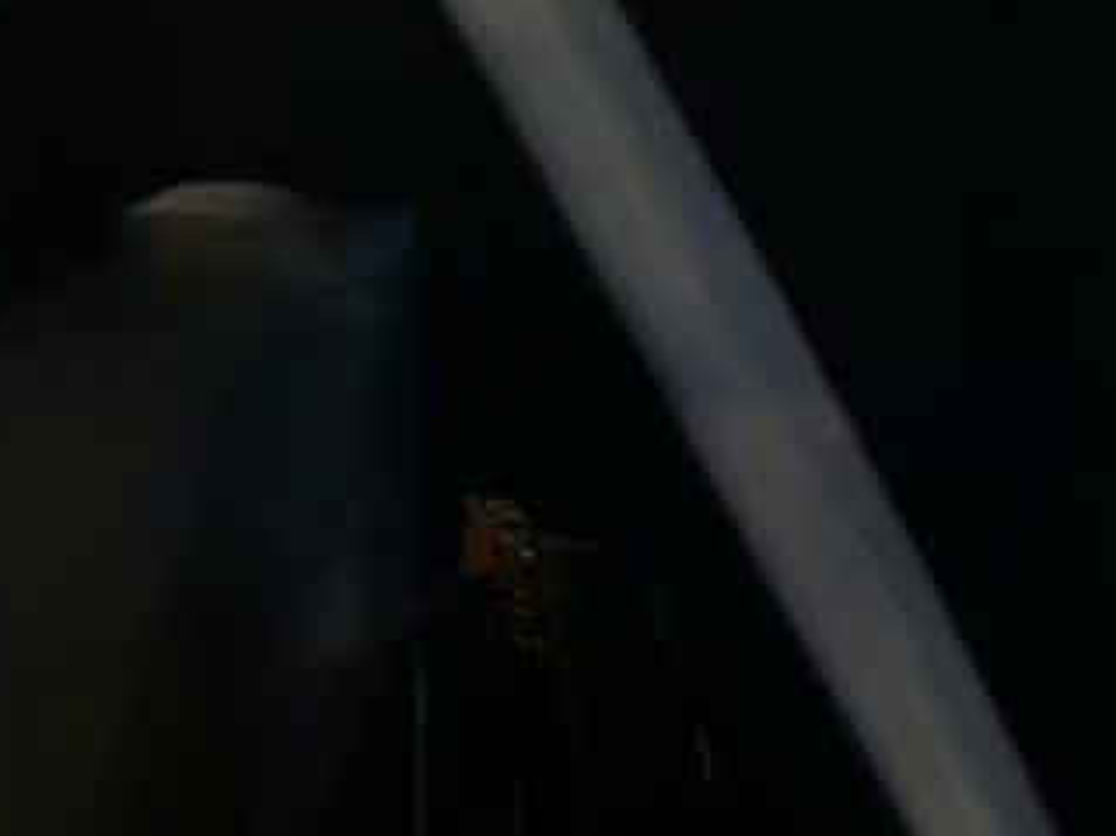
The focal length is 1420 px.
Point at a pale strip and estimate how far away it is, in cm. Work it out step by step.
Pixel: (683, 351)
Edge pixels: (689, 442), (821, 368)
Span in pixels = √((821 − 689)² + (442 − 368)²) = 151 px
True span ≈ 6.6 cm
Depth = focal length × true span / span in pixels = 1420 × 6.6 / 151 = 62.1 cm
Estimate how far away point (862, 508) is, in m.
0.631
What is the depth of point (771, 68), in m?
0.598
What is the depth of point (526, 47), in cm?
60.7
